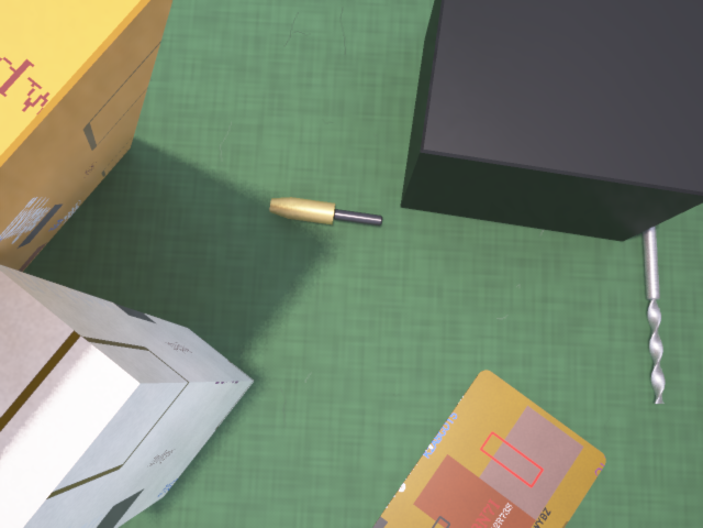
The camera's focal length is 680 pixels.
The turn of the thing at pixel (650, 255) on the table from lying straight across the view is 89°.
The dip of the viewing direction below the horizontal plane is 80°.
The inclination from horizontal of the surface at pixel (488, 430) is 0°.
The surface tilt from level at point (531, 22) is 0°.
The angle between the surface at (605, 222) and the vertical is 0°.
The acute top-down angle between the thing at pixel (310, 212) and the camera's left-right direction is 8°.
